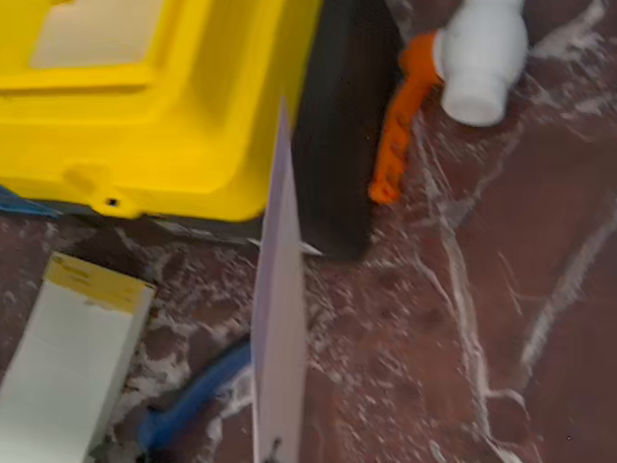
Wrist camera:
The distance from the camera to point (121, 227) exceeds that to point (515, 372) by 135 millimeters.
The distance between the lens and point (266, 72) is 224 millimeters.
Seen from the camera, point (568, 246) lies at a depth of 318 millimeters.
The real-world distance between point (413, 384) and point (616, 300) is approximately 100 millimeters.
